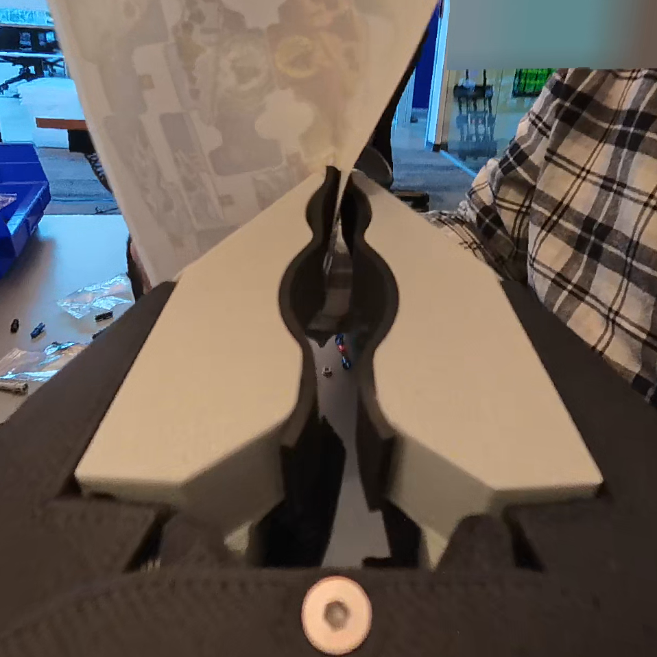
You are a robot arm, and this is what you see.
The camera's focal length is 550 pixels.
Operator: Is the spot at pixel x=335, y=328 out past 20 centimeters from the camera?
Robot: yes
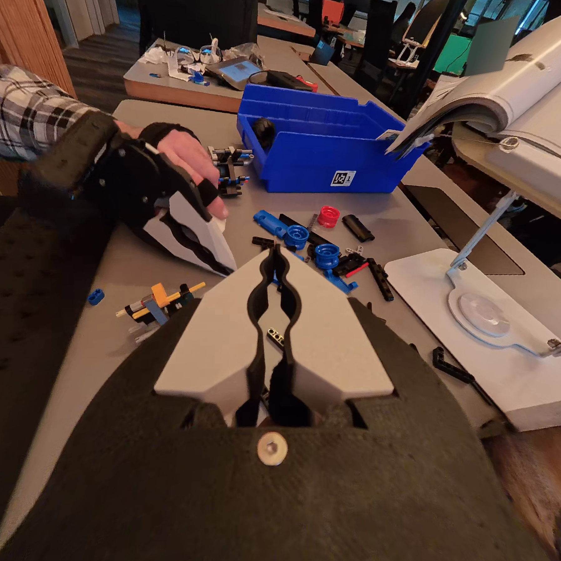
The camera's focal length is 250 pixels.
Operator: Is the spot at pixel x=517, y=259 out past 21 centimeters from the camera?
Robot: yes
